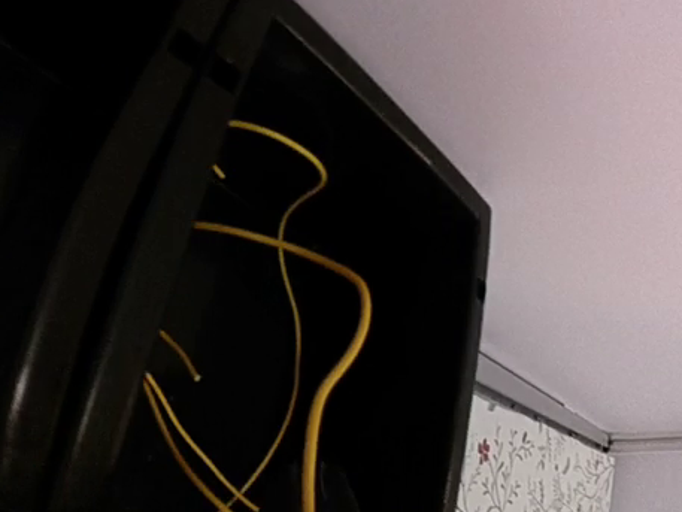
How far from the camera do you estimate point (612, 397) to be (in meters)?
0.47

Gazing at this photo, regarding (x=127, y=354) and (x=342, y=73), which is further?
(x=342, y=73)

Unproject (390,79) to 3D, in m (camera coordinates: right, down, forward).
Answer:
(0.015, -0.052, 0.144)

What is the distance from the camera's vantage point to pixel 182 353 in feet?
0.53

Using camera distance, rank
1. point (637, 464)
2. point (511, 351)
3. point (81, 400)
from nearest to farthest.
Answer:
point (81, 400)
point (511, 351)
point (637, 464)

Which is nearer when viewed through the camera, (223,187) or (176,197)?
(176,197)

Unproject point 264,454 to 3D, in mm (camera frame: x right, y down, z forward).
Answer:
(-28, 75, 181)

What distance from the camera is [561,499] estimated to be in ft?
1.48

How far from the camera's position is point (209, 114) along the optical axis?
0.09 m

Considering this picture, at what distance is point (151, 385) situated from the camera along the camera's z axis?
0.496 ft

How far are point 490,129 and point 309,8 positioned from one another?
0.07 meters

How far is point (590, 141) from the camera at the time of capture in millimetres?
149

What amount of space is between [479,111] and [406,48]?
33 millimetres

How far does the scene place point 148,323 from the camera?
0.249 feet

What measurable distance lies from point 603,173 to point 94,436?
6.69 inches

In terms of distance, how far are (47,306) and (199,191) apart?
34mm

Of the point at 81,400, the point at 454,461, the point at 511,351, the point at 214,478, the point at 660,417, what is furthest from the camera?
the point at 660,417

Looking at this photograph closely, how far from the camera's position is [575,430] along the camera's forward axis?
53.1 centimetres

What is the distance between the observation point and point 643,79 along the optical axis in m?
0.12

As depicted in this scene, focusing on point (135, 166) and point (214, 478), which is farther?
point (214, 478)

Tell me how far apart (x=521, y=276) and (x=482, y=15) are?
0.523 ft

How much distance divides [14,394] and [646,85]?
163 millimetres

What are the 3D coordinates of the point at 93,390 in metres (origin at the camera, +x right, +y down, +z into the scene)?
(-0.036, 0.020, 0.067)
